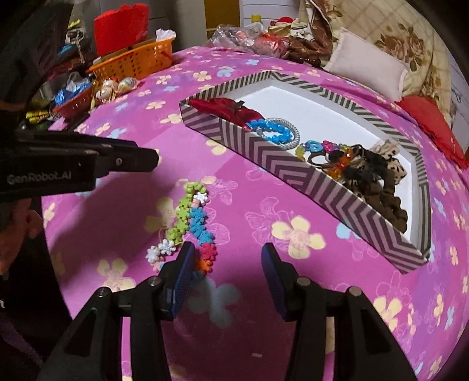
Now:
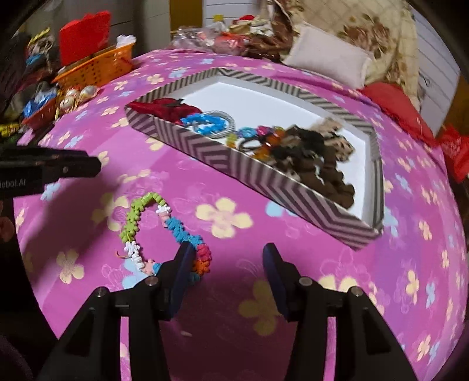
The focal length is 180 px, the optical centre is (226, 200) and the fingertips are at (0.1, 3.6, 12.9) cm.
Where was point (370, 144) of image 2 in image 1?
[415, 166]
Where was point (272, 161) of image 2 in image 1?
[343, 182]
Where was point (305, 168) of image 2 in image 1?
[373, 192]
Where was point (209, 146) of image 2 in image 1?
[287, 160]
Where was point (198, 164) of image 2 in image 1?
[269, 176]
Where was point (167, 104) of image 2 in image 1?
[230, 105]
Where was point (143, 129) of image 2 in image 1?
[202, 130]
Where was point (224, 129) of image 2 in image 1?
[291, 140]
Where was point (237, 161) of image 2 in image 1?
[315, 180]
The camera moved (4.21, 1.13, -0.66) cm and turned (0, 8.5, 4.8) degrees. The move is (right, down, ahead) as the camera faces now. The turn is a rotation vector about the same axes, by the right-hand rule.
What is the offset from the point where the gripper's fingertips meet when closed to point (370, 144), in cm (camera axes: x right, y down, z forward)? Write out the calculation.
Match in image 1: (415, 166)
Lens distortion: too large to triangulate
Depth by eye ~ 20.3 cm
Right of the camera ~ 22.4 cm
Down from the camera ~ -8.8 cm
From the fingertips = (right, down, depth) - fingertips = (22.4, -8.8, 20.3) - (0.1, 3.6, 12.9) = (22.3, -12.4, 7.4) cm
Would closing now pinch that exact spot? no
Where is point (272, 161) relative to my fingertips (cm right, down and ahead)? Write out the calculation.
Match in image 1: (343, 182)
Lens distortion: too large to triangulate
Depth by eye ~ 16.7 cm
Right of the camera ~ 4.5 cm
Down from the camera ~ -3.8 cm
From the fingertips = (right, down, depth) - fingertips = (4.5, -3.8, 16.7) - (0.1, 3.6, 12.9) = (4.4, -7.4, 3.8) cm
Would closing now pinch that exact spot? no
